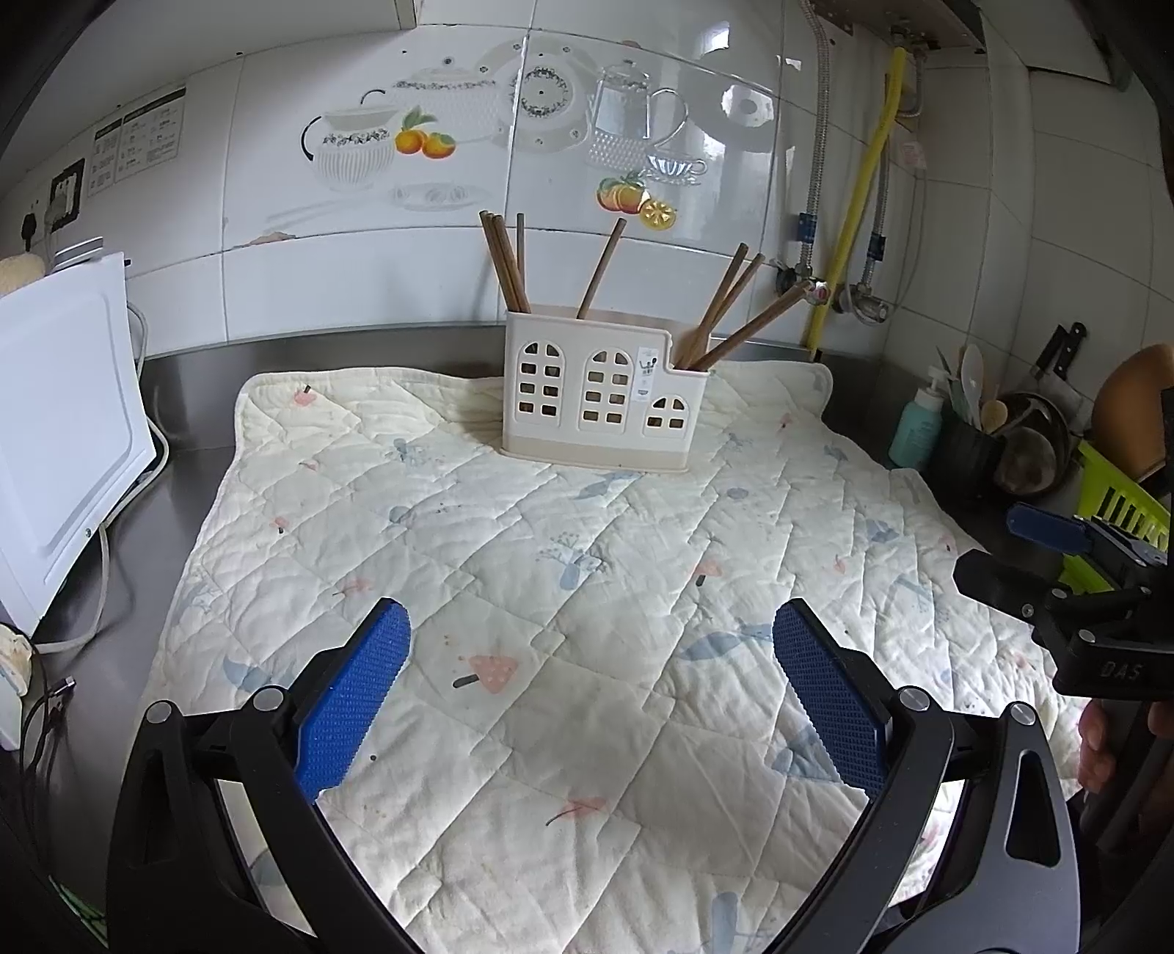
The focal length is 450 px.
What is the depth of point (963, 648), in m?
0.252
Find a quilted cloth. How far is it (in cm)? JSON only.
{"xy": [593, 759], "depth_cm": 19.0}
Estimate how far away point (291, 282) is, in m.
0.378
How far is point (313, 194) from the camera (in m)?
0.338
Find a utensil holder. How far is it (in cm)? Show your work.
Pixel: (593, 389)
Edge pixels: (506, 379), (701, 399)
Span in the image = √((701 - 506)² + (399 - 379)²) = 196 px
Physical span ≈ 18.6 cm
Distance = focal length · physical span / span in the image = 450 · 18.6 / 196 = 42.7 cm
